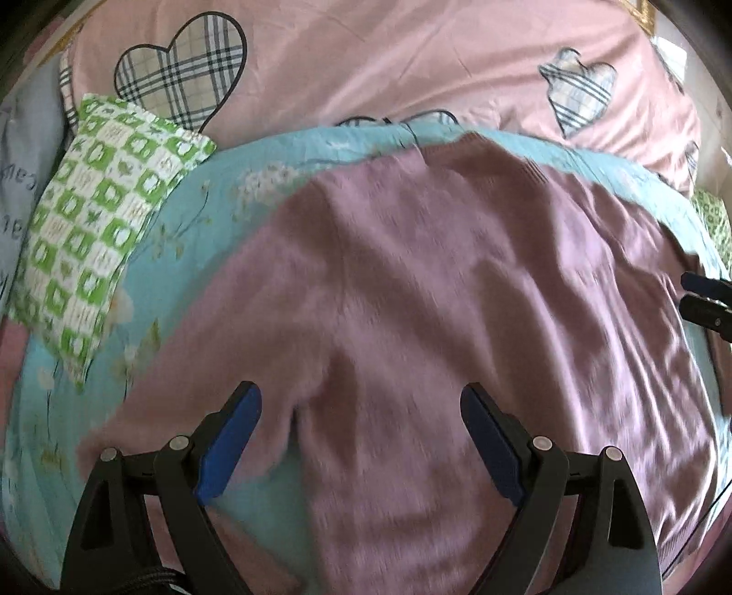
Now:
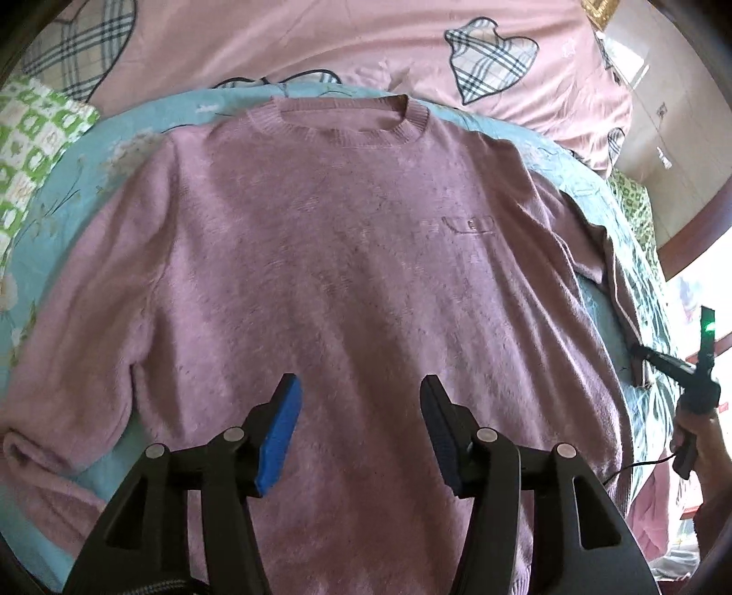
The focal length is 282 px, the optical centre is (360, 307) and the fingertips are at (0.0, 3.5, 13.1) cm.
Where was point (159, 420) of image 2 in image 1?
[328, 454]
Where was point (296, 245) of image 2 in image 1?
[452, 288]
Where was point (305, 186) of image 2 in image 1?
[454, 229]
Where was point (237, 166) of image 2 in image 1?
[393, 208]
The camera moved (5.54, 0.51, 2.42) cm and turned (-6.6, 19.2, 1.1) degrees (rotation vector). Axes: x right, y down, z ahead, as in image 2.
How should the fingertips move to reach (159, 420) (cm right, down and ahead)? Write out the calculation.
Match in image 1: (328, 454)
Lens distortion: too large to triangulate
Depth by eye ≈ 14.8 cm
Right of the camera ≈ -14.0 cm
Down from the camera ≈ 7.9 cm
From the fingertips = (right, down, depth) - fingertips = (-14.0, 7.9, 14.8) - (0.0, 3.5, 13.1) = (-14.0, 4.4, 1.7) cm
Between the fingers? no
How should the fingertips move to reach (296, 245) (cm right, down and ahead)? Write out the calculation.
Match in image 1: (452, 288)
Lens distortion: too large to triangulate
Depth by eye ≈ 21.2 cm
Right of the camera ≈ -5.0 cm
Down from the camera ≈ -4.9 cm
From the fingertips = (right, down, depth) - fingertips = (-5.0, -4.9, 21.2) - (0.0, 3.5, 13.1) = (-5.0, -8.4, 8.1) cm
Between the fingers? no
